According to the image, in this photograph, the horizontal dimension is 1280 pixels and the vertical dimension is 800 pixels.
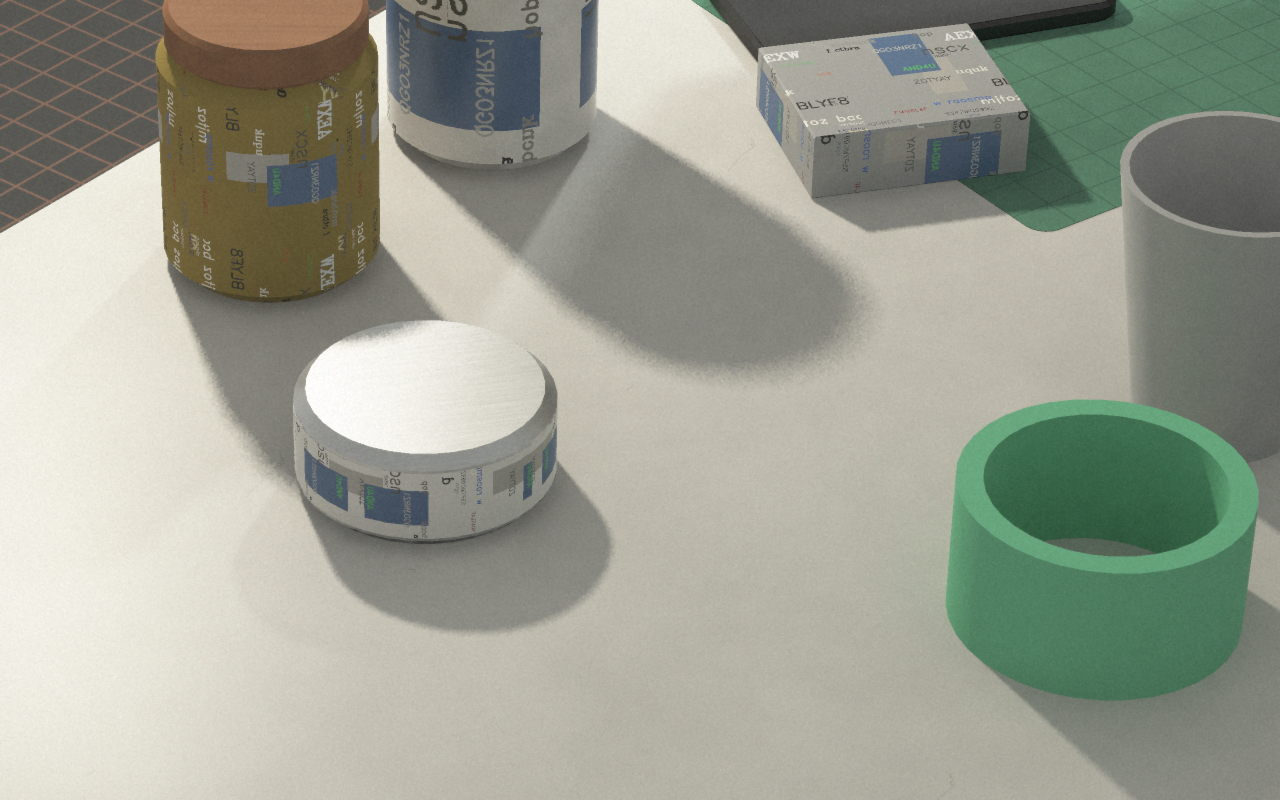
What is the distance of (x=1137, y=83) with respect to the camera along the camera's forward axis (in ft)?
5.318

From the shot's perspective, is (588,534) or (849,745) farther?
(588,534)

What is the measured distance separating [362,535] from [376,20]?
0.337 meters

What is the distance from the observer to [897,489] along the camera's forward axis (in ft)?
4.581

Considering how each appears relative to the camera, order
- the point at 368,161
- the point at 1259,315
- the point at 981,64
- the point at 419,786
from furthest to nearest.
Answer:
the point at 981,64
the point at 368,161
the point at 1259,315
the point at 419,786

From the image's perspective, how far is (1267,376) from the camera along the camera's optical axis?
1390 mm

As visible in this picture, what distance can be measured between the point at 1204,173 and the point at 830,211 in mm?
167

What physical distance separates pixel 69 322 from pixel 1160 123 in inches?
14.81

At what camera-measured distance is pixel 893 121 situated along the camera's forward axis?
154.1 centimetres

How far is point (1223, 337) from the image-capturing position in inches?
54.24

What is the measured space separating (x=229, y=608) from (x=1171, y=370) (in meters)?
0.316

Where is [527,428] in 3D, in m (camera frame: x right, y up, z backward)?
(-0.036, -0.009, -1.360)

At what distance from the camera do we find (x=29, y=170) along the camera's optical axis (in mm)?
3134

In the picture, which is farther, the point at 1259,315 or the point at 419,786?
the point at 1259,315

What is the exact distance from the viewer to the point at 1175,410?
4.608 feet

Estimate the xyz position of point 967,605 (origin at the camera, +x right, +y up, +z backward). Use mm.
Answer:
(101, -63, -1319)

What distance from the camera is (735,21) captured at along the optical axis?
5.379 feet
